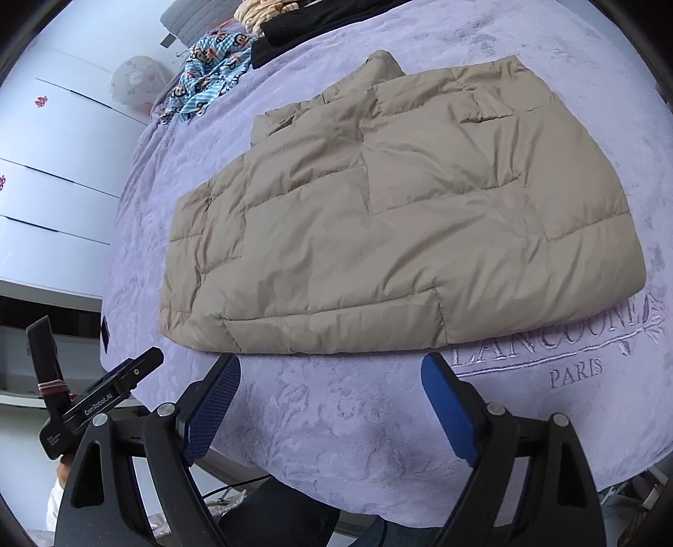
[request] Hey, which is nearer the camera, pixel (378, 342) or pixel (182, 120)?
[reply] pixel (378, 342)
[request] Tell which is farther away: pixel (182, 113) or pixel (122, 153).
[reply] pixel (122, 153)
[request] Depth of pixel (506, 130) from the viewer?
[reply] 0.135 metres
